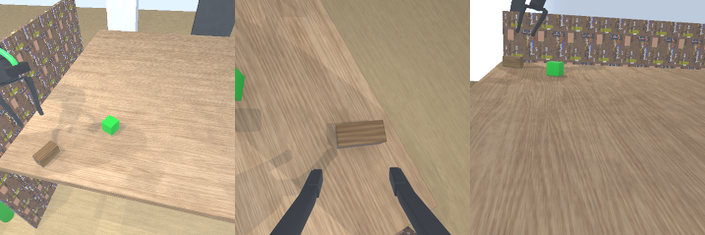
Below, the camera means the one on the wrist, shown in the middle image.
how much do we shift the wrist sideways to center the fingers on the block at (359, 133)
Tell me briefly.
Just about 9 mm right.

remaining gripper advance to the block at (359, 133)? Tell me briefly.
104 mm along the approach axis.

